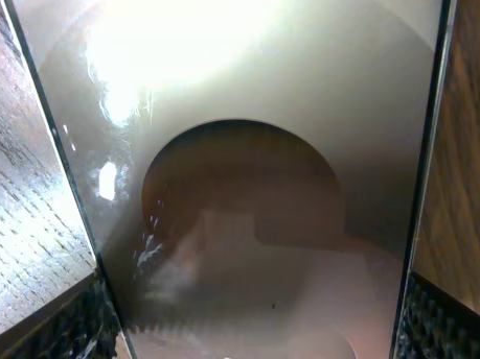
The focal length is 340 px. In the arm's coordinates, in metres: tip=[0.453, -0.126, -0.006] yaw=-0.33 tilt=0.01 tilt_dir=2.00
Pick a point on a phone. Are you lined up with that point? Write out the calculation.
Phone: at (237, 96)
Where the gripper would land: (262, 291)
Offset right in the picture: about -0.006 m
Offset up in the picture: about 0.055 m
Picture right, in the arm's axes = (cos(yaw), sin(yaw)) = (cos(-0.33), sin(-0.33)) = (0.946, -0.324)
Picture up, in the arm's axes = (-sin(yaw), cos(yaw)) = (0.324, 0.946)
Move = offset right * picture right + offset up * picture up = -0.006 * (0.946, -0.324) + 0.055 * (0.324, 0.946) = (0.012, 0.054) m
New position = tip + move = (0.453, -0.126) + (0.012, 0.054) = (0.465, -0.072) m
Length of the move = sqrt(0.012^2 + 0.054^2) = 0.055 m
Lined up (within 0.02 m)? 0.055 >= 0.02, so no
